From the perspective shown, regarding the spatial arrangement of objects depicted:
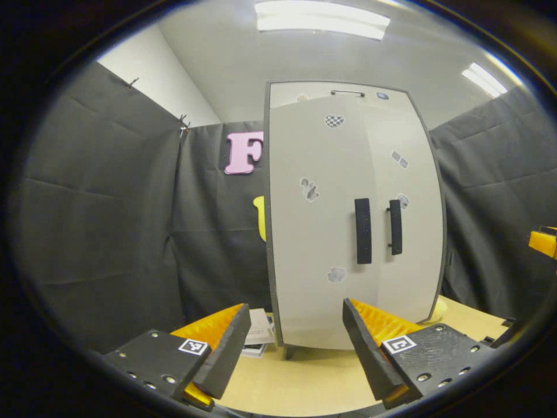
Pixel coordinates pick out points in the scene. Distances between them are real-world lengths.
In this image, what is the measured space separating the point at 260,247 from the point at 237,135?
78.5cm

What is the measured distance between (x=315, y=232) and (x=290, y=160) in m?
0.200

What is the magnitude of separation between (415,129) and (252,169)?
872 millimetres

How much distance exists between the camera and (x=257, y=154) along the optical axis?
107.1 cm

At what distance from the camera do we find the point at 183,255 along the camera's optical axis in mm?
943

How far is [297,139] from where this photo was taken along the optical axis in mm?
427

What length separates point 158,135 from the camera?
858 mm

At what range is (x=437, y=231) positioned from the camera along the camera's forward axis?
0.346 m

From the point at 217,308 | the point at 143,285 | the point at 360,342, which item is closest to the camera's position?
the point at 360,342

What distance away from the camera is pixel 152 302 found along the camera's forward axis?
2.211 feet

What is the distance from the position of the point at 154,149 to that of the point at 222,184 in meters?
0.492

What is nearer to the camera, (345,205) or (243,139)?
(345,205)

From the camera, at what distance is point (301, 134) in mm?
423

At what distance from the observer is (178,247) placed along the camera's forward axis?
3.110ft

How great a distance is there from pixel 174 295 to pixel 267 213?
88.7cm

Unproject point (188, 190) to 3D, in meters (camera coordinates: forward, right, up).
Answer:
(1.002, -0.530, 0.124)

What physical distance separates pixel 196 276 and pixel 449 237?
138.7 cm

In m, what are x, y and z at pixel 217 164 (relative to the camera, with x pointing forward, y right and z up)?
(1.038, -0.367, 0.300)

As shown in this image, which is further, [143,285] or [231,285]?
[231,285]

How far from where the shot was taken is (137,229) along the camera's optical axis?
0.720 m

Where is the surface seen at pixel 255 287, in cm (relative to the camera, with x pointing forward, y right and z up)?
(96.9, -14.1, -50.4)

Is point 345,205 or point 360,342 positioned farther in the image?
point 345,205

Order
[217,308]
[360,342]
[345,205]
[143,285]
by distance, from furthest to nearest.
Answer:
[217,308] → [143,285] → [345,205] → [360,342]
